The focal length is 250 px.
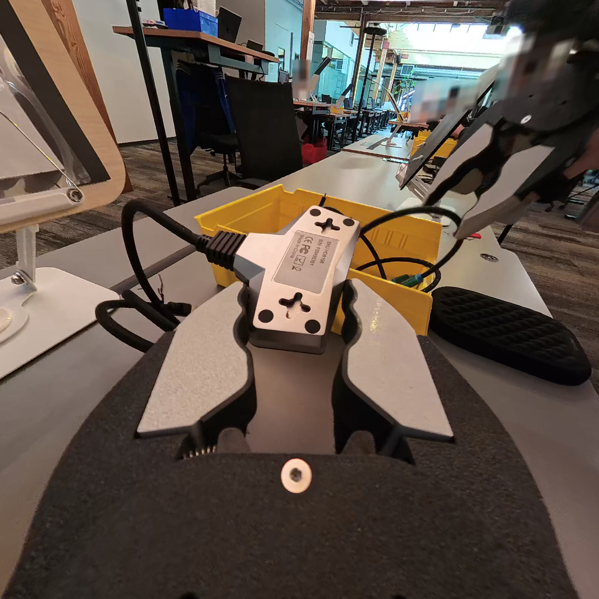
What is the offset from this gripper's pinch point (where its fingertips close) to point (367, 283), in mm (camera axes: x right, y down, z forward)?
(67, -7, 101)

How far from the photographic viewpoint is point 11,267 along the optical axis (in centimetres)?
35.8

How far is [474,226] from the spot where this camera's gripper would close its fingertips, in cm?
21.0

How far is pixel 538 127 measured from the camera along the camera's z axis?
21.2 centimetres

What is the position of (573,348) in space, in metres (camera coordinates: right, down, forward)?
(0.340, 0.061, 0.312)

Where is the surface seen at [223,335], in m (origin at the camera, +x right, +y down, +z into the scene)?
(-0.027, 0.013, 0.089)

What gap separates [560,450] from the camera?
0.753ft

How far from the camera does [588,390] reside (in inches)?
11.26

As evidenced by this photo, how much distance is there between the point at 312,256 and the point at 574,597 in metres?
0.127

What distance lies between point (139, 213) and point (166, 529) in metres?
2.645

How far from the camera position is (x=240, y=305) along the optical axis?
0.344ft

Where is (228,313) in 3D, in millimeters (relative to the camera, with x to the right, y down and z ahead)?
(-28, 6, 100)

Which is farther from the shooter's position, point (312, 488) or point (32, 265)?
point (32, 265)

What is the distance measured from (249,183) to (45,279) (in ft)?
3.047

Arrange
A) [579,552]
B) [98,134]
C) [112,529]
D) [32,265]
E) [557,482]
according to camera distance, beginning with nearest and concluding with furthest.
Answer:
[112,529] < [579,552] < [557,482] < [98,134] < [32,265]

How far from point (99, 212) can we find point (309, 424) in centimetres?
274.0

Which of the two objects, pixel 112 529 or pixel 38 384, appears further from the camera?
pixel 38 384

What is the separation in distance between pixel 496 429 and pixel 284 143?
161.7 centimetres

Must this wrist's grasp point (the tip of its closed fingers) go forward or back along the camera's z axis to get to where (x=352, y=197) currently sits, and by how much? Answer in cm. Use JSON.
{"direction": "forward", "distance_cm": 74.7}

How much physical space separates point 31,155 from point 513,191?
1.361 feet

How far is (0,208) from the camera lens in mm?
187

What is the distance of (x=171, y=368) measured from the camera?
0.076 m

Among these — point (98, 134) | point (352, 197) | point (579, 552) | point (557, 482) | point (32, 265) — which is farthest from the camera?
point (352, 197)

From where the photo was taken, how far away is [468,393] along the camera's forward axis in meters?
0.071

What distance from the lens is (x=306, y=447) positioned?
211 millimetres

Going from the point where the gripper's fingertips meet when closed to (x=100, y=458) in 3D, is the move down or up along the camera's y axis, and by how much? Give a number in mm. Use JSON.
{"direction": "down", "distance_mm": 43}
